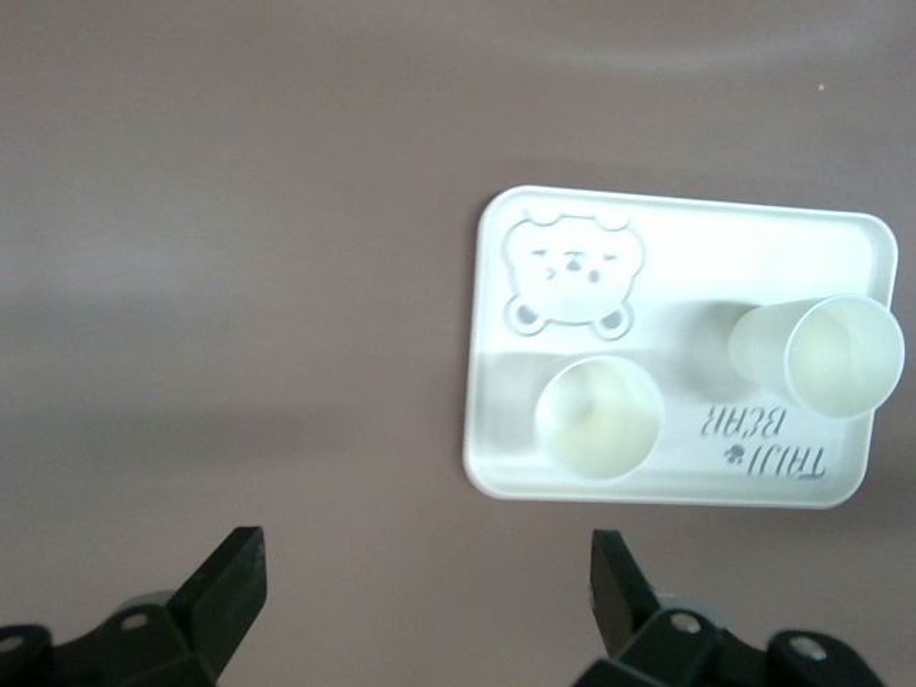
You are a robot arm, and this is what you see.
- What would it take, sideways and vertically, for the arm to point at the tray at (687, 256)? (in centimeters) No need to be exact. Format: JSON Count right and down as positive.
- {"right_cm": 17, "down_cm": -11}
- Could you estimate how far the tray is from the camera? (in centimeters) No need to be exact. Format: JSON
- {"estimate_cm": 40}
